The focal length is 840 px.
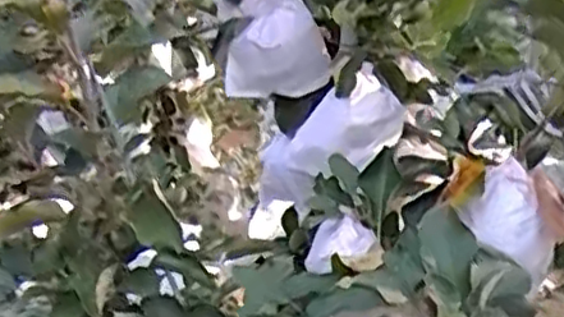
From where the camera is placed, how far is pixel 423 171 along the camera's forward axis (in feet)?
3.051

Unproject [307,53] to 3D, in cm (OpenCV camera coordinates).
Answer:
(3.3, -13.5, 107.8)

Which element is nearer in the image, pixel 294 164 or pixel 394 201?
pixel 394 201

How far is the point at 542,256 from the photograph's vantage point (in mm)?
802

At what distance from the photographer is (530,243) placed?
0.801 meters

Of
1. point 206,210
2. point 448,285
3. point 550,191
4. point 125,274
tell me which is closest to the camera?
point 448,285

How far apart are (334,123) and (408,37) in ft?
0.455

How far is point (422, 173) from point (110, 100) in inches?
14.43

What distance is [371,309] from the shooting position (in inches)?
31.75

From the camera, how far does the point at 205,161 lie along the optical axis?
6.086 feet

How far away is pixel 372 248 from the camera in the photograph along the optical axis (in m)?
0.840

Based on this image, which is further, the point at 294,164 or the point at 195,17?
the point at 195,17

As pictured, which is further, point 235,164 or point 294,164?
point 235,164

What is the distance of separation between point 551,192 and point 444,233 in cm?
16.2

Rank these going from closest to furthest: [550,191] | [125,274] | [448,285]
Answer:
[448,285] → [550,191] → [125,274]

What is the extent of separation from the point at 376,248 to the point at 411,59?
294 mm

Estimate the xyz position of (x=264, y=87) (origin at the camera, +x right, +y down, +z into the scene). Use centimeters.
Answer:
(-2.3, -9.1, 108.7)

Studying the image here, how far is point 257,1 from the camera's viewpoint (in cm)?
106.2

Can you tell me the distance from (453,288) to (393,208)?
8.14 inches

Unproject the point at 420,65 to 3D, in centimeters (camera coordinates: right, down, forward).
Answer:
(17.1, -11.4, 103.5)

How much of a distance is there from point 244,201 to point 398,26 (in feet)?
2.582

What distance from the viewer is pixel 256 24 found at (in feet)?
3.437

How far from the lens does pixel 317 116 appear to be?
102.9 cm
